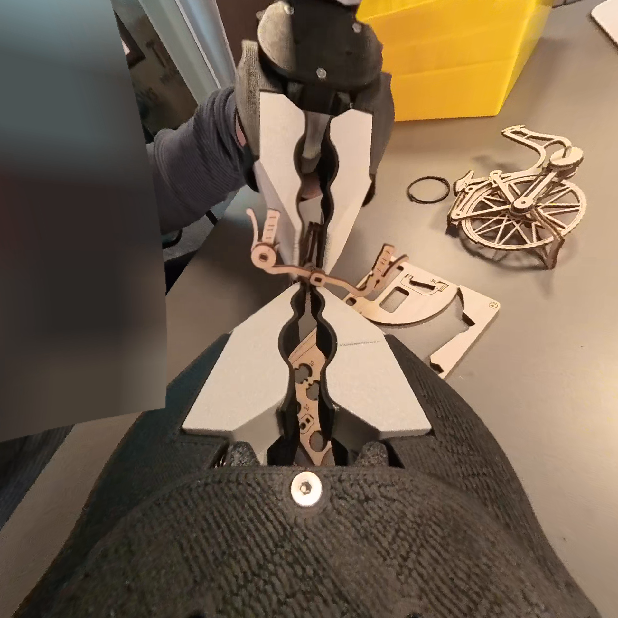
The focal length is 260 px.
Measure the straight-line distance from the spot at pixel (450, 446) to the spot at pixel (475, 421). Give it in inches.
0.4 inches
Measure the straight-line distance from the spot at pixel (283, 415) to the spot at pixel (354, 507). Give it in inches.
1.1 inches
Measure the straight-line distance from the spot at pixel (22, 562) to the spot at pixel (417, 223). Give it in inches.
15.4 inches
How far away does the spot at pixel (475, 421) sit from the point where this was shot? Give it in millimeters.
66 millimeters
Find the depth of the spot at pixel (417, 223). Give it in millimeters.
232 millimeters
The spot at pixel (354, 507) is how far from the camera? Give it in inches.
1.9 inches
